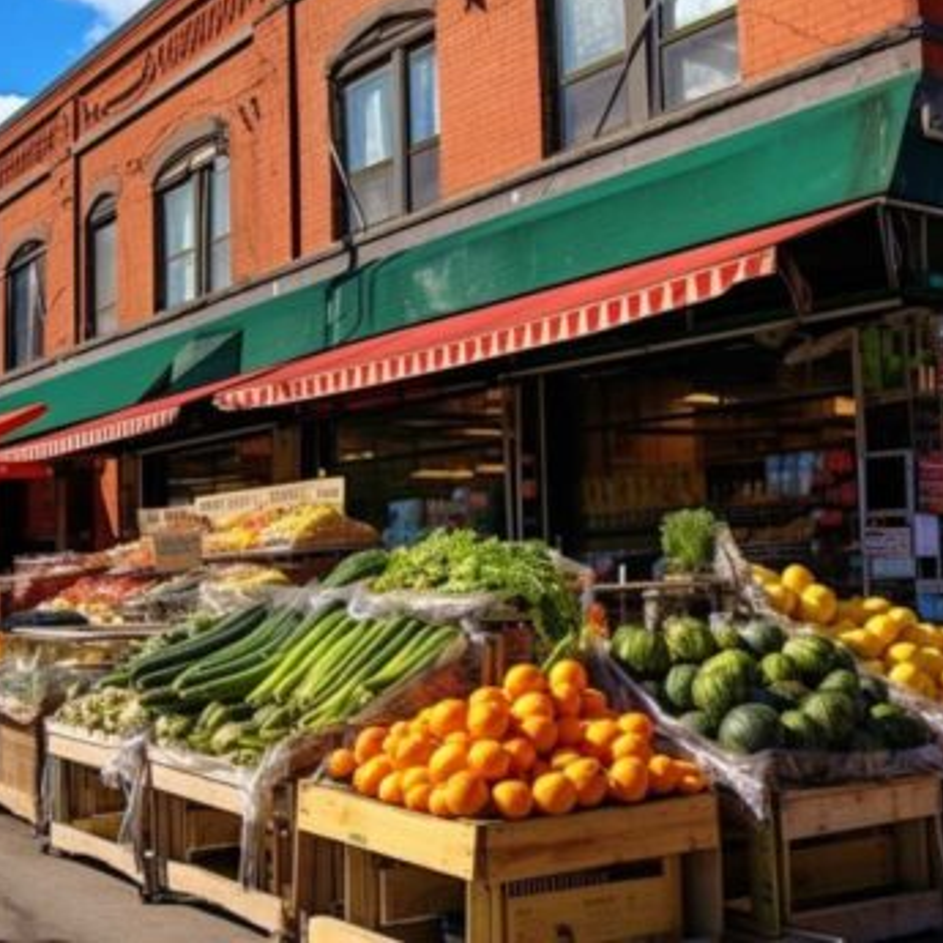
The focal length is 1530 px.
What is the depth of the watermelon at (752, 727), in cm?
602.3
